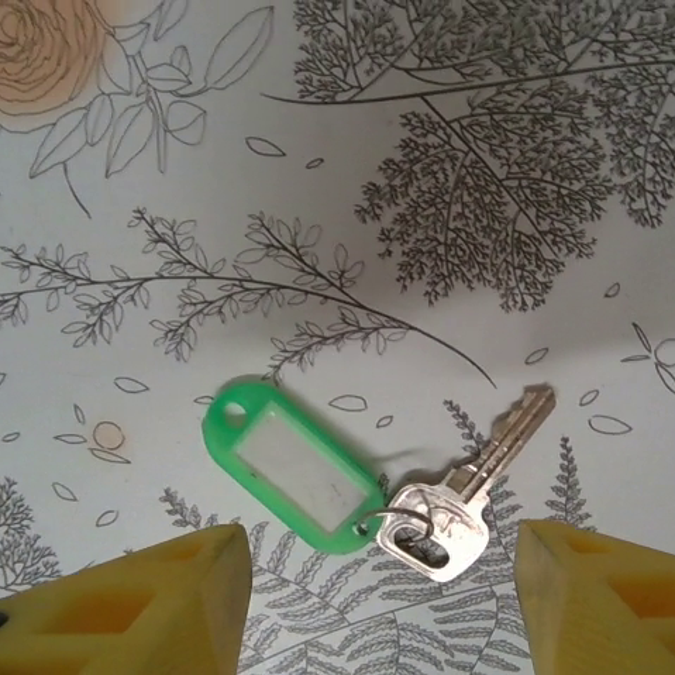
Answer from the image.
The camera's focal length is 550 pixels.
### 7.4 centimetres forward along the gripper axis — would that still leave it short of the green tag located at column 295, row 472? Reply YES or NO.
NO.

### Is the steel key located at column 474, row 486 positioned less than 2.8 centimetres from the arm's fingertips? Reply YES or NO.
NO.

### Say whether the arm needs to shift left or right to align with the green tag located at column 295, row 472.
Left.

